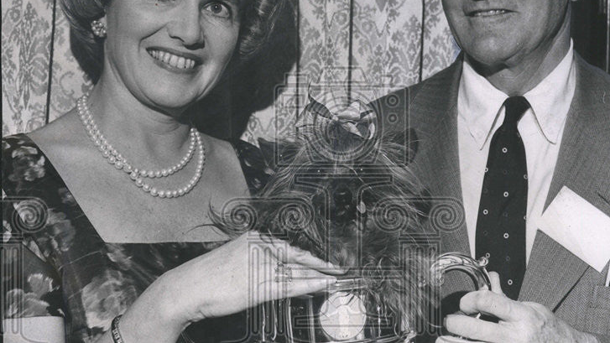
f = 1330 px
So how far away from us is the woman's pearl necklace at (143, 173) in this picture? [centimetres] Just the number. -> 134.4
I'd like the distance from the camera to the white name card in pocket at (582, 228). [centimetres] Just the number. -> 134.3
